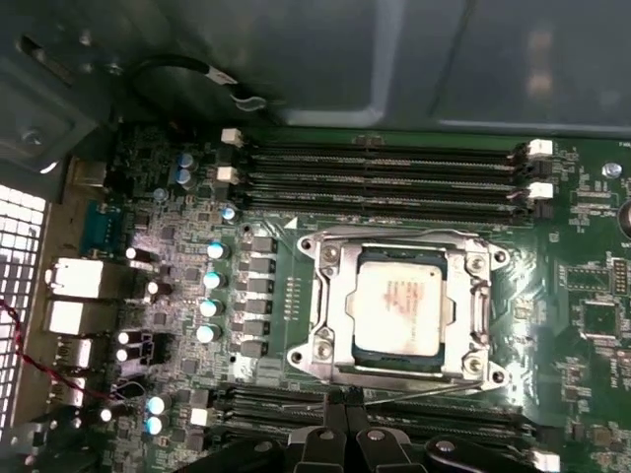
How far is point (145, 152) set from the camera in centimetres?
21.7

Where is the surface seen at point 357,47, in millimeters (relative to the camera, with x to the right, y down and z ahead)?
(17, -75, 149)

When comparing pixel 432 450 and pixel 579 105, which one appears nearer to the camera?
pixel 432 450

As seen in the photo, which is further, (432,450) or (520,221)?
(520,221)

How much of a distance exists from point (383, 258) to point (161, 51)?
0.432 feet

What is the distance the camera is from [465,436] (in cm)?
17.4

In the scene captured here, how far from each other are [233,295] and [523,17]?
0.16 meters

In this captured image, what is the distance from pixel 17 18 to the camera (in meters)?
0.12

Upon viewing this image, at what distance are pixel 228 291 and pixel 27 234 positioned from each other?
0.09 meters

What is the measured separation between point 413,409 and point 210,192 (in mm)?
148

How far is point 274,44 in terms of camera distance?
15.2 cm

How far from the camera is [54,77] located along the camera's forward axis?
142 mm

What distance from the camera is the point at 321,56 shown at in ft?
0.51

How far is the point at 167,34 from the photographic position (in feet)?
0.49

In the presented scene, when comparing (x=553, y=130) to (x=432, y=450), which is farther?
(x=553, y=130)

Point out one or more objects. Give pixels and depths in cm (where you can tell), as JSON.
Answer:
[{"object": "green motherboard", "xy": [582, 267], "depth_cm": 18.3}, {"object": "cpu cover", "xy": [330, 306], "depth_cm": 18.7}, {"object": "thin wire lever", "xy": [434, 391]}]

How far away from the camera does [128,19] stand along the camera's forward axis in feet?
0.46

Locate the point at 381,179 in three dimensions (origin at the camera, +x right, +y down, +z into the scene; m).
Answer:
(0.034, -0.032, 0.199)
